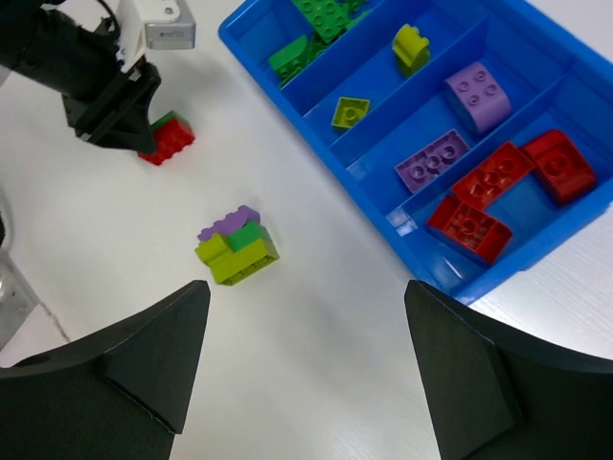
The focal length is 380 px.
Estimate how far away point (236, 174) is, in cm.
43.1
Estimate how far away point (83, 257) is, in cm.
47.5
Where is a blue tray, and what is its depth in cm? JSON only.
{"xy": [556, 81], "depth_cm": 29.1}
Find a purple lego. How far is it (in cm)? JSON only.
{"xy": [480, 101], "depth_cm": 32.0}
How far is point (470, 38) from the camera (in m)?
0.33
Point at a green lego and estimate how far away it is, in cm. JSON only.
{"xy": [409, 47], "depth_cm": 34.4}
